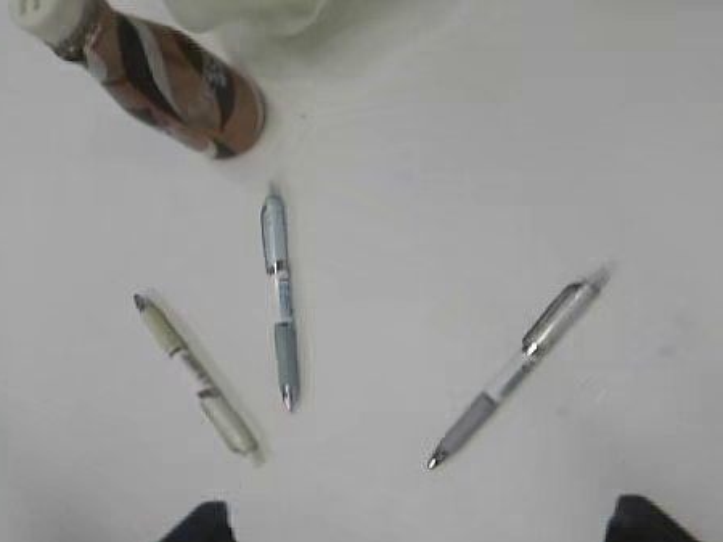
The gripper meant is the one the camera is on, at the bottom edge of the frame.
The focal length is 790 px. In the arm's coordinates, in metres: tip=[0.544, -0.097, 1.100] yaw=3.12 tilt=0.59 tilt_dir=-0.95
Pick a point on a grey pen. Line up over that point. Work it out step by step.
Grey pen: at (577, 296)
Spot straight below the gripper: (624, 420)
Error right in the image ≈ -0.024 m
Error up in the image ≈ 0.067 m
Image right, in the arm's axes = (cos(yaw), sin(yaw)) = (cos(3.12), sin(3.12)) = (-1.000, 0.022)
Image up, in the arm's axes = (-sin(yaw), cos(yaw)) = (-0.022, -1.000)
Move = error right * image right + error up * image up = -0.024 * (-1.000, 0.022) + 0.067 * (-0.022, -1.000) = (0.023, -0.068) m
Goal = tip + move = (0.544, -0.097) + (0.023, -0.068) = (0.567, -0.165) m
Distance to move = sqrt(0.023^2 + (-0.068)^2) = 0.072 m
Lined up already (within 0.02 m)? 0.072 >= 0.02, so no
